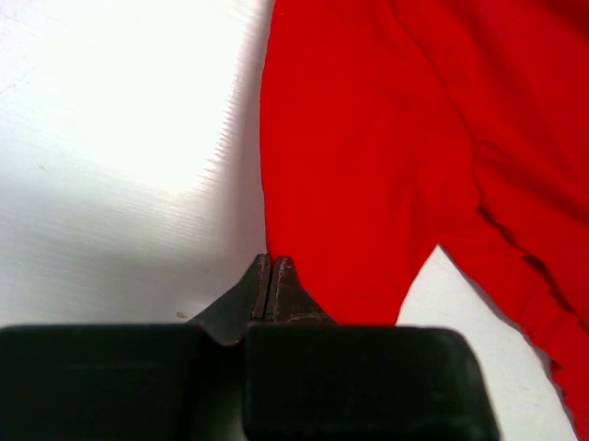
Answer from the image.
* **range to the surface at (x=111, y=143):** 185 millimetres
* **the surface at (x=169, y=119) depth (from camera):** 193 millimetres
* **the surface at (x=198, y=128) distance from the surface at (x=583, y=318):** 355 millimetres
